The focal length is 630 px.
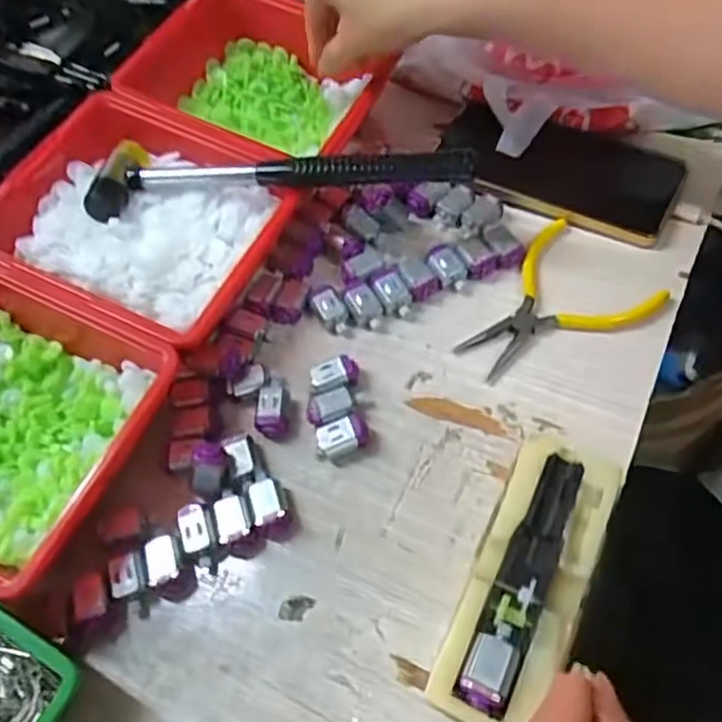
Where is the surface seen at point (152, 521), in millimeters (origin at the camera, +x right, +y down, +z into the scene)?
(-113, 87, 343)

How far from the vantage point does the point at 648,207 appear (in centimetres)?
49.1

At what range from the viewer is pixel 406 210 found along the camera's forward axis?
17.36 inches

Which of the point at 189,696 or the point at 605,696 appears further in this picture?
the point at 189,696

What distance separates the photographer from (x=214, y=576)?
33.1 centimetres

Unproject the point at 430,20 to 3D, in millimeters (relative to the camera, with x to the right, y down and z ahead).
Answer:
(39, -194, 361)

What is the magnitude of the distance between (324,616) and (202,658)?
0.208 feet

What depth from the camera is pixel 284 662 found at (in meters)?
0.308

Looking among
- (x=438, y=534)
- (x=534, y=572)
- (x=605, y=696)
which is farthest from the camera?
(x=438, y=534)

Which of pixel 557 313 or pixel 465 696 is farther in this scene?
pixel 557 313

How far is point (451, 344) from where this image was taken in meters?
0.390

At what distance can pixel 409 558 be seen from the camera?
1.062 ft

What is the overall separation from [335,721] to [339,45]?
1.237 ft

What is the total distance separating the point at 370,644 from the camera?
307 mm

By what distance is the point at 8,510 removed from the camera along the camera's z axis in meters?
0.328

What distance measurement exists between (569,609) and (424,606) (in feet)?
0.229

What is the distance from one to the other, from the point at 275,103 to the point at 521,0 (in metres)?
0.214

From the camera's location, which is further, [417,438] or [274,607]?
[417,438]

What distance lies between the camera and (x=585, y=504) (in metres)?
0.306

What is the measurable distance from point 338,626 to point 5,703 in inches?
6.15

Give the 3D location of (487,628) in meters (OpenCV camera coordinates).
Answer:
(0.056, 0.118, 0.279)

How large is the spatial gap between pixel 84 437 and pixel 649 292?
34.2 cm

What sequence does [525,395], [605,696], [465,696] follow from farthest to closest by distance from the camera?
[525,395] → [465,696] → [605,696]
